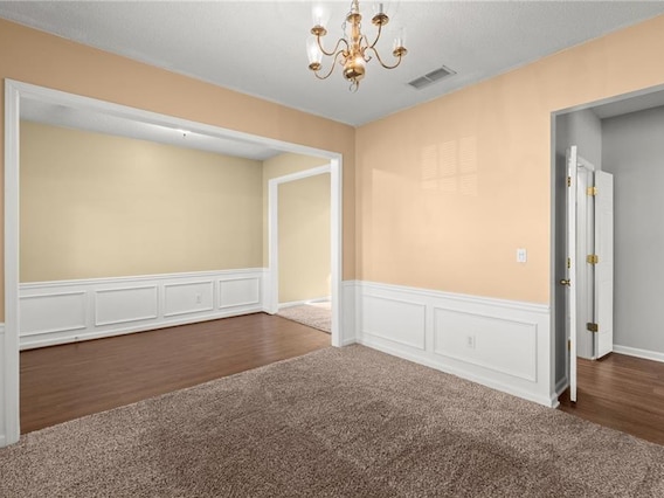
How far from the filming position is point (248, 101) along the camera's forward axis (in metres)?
3.57

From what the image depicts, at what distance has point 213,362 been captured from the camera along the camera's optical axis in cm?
393

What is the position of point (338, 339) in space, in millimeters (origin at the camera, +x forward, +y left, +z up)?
(4465, -73, -1129)

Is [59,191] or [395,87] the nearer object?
[395,87]

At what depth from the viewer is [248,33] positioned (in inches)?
100

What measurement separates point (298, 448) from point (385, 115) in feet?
11.6

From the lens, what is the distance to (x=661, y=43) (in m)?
2.42

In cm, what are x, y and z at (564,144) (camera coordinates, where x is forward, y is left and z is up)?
(336, -213, 96)

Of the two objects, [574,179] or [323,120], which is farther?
[323,120]

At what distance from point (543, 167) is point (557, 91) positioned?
1.94ft

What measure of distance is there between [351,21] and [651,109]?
13.2ft

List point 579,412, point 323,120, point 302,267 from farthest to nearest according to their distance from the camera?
point 302,267 → point 323,120 → point 579,412

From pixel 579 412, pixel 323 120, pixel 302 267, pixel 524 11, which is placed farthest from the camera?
pixel 302 267

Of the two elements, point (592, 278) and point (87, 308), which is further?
point (87, 308)

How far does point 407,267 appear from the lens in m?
4.06

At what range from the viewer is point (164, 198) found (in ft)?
18.0

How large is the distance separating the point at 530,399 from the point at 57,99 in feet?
14.2

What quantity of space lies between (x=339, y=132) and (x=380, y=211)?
111cm

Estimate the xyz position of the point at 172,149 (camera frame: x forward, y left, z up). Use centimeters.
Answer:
(557, 252, 157)

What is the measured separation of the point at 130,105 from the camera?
2856mm

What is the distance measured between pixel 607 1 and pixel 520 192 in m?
1.35

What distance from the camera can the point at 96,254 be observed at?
4.89 metres

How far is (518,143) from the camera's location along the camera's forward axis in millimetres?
3120
